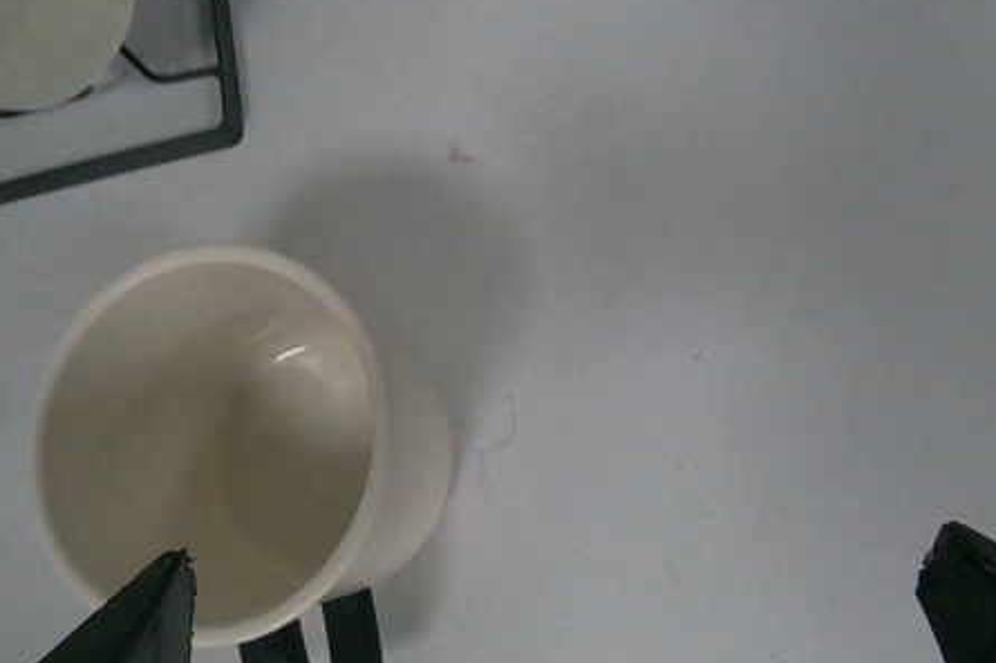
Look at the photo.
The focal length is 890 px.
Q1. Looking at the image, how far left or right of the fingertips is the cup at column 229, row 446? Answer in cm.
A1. Left 8.2 centimetres.

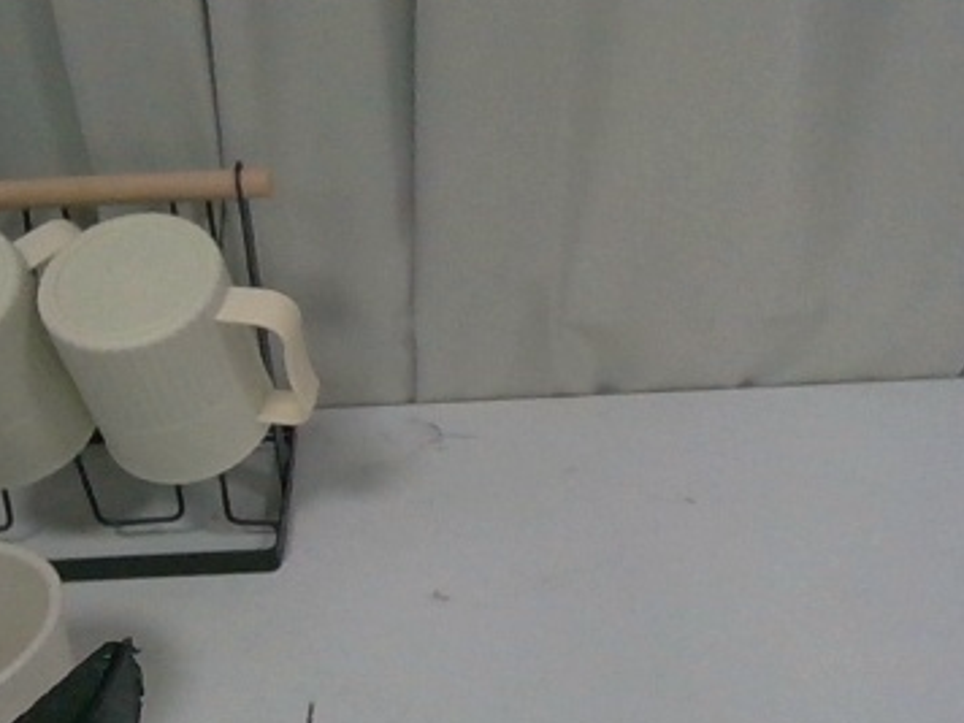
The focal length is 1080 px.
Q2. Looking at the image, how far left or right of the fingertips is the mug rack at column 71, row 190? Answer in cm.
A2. Left 18.3 centimetres.

